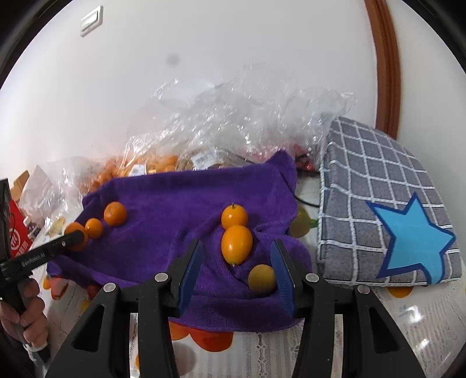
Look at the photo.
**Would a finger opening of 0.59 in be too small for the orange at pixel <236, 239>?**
Yes

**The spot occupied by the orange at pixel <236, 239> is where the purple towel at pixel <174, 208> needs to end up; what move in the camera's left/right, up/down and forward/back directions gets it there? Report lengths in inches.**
Right: 3.8 in, down: 1.0 in, back: 3.6 in

